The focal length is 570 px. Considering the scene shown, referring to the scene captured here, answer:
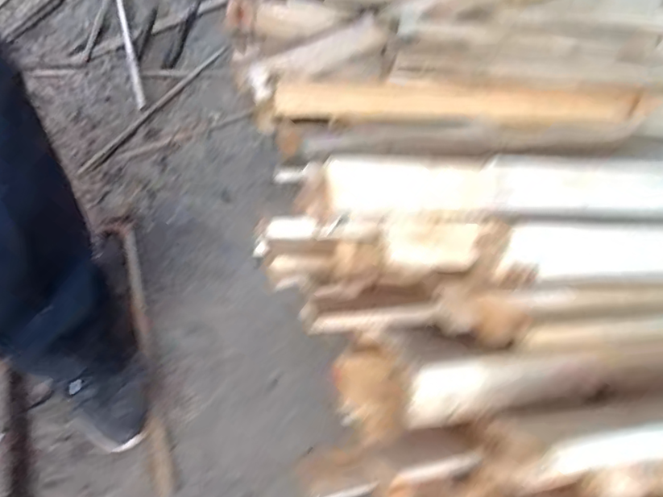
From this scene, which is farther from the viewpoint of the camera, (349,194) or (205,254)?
(205,254)

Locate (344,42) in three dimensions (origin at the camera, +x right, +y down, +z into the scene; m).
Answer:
(0.016, -0.277, 0.777)

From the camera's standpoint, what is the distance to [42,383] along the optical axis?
2.448ft

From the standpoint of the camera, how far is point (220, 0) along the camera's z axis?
1.32 m

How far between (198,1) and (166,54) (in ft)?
0.64

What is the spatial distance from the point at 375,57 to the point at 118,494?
2.118 ft

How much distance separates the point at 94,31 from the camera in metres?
1.28

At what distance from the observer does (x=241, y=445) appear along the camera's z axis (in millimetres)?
749

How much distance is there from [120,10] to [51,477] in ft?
3.55

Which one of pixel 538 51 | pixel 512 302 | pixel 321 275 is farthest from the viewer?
pixel 538 51

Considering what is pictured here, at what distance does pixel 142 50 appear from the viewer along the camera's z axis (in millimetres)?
1269

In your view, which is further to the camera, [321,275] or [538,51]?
[538,51]

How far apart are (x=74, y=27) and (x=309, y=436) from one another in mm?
1075

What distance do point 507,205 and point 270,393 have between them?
45.8 cm

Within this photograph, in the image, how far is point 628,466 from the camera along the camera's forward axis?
13.55 inches

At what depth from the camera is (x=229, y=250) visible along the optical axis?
94.4 cm

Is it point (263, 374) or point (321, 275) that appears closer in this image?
point (321, 275)

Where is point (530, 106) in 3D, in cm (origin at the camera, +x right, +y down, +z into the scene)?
(25.9, -18.6, 77.7)

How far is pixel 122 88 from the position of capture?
1172 mm

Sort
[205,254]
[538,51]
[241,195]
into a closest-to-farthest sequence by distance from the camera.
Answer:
[538,51] < [205,254] < [241,195]

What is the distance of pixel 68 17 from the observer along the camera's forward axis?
51.06 inches

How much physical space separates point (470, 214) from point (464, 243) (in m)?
0.03

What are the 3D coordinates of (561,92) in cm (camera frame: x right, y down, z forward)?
(30.2, -20.6, 78.7)
